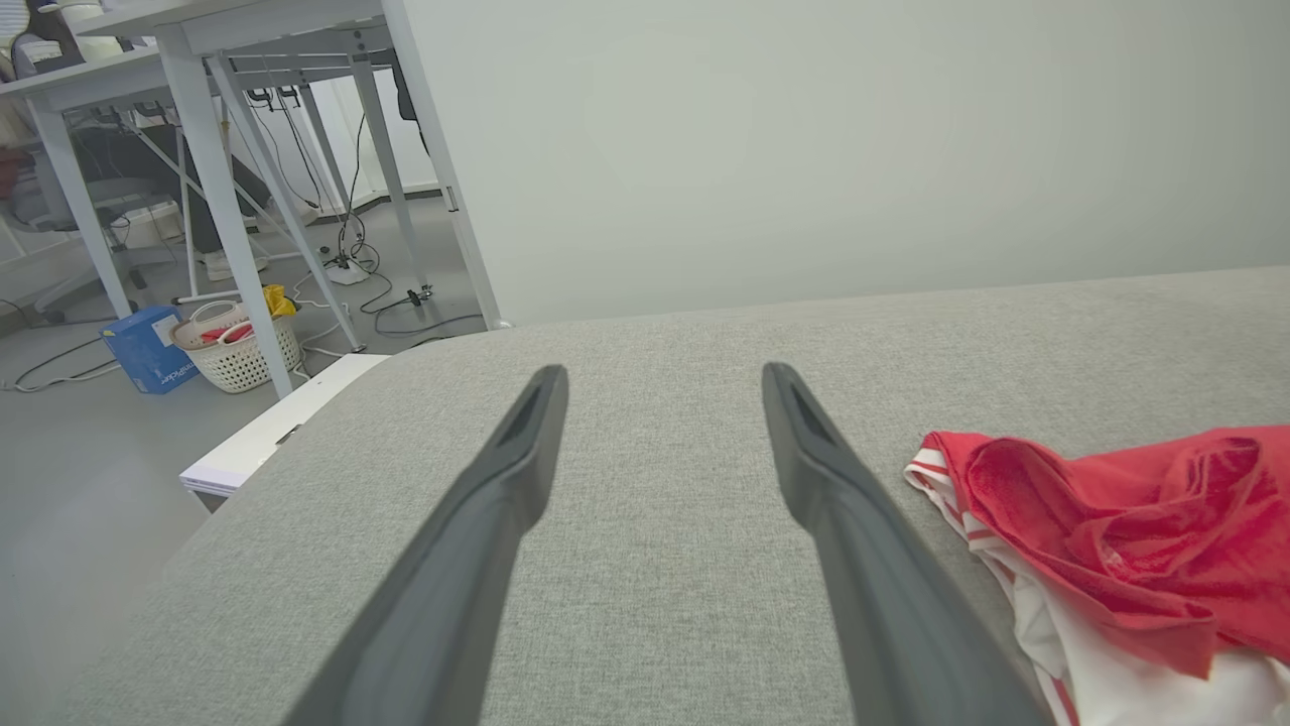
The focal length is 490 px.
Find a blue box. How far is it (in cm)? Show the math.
Location: (154, 361)
Edges: (135, 312), (172, 387)
Size in pixels = √((172 − 135)² + (387 − 312)²) = 84 px
Real size ≈ 22.5 cm
Depth = focal length × real size / size in pixels = 490 × 22.5 / 84 = 131.2 cm
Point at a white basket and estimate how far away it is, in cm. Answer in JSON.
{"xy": [230, 364], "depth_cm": 121.6}
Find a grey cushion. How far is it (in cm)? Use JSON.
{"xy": [669, 621], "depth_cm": 21.0}
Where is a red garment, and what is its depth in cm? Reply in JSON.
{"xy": [1149, 525], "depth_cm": 16.3}
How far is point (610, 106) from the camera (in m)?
0.585
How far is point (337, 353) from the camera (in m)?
1.331
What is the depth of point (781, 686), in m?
0.184
